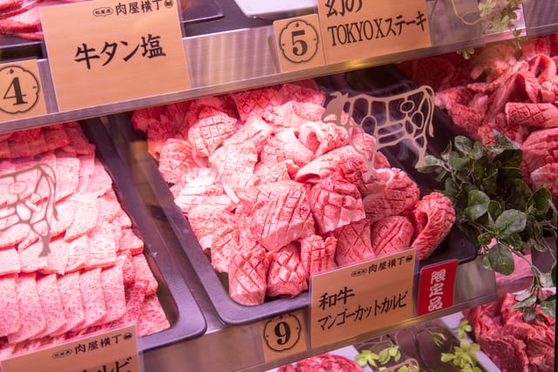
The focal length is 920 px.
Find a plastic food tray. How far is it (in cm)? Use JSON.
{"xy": [153, 248], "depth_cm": 91.9}
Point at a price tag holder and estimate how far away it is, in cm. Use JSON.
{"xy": [361, 298], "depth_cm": 84.9}
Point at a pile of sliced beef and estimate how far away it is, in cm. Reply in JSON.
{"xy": [283, 188], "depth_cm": 87.8}
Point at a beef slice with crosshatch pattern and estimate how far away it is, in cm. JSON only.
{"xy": [432, 222], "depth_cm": 89.2}
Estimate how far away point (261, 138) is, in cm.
98.3
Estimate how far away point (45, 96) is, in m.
0.755
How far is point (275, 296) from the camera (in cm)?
86.0
